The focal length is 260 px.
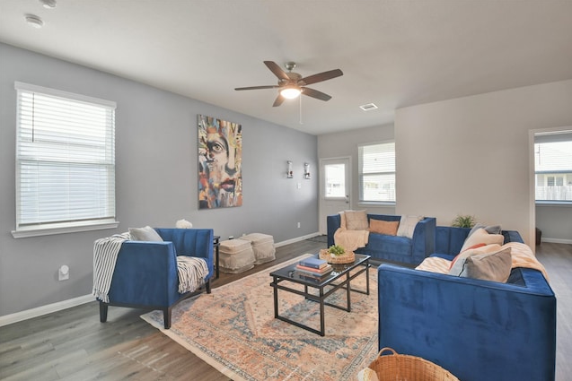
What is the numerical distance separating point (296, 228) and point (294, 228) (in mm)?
74

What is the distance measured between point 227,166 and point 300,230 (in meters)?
2.66

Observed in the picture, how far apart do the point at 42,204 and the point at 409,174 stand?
205 inches

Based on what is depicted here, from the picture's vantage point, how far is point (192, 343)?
2118 millimetres

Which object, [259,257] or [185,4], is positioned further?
[259,257]

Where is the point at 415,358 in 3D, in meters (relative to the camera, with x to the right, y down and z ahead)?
(0.73, 0.95, 1.47)

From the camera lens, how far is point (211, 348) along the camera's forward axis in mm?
2059

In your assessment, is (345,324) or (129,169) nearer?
(345,324)

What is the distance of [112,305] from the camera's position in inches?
94.5

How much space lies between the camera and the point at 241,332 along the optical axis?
2.28 metres

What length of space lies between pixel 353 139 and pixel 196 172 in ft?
12.9

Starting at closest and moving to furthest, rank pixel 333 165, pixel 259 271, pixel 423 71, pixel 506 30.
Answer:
pixel 506 30
pixel 423 71
pixel 259 271
pixel 333 165

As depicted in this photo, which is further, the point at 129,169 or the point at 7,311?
the point at 129,169

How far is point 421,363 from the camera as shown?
4.73ft

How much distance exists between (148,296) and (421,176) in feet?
14.7

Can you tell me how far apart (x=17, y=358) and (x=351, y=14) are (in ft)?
12.3

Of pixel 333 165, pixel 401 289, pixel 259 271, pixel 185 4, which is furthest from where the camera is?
pixel 333 165

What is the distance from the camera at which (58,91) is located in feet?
9.19

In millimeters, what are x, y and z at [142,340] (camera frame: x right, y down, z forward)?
(-1202, 1256, 2182)

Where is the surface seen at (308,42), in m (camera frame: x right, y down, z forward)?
(0.22, -1.44, 2.54)

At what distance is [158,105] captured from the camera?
3.69 meters

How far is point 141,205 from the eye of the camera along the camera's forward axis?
3471 mm

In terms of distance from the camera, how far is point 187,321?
246 cm
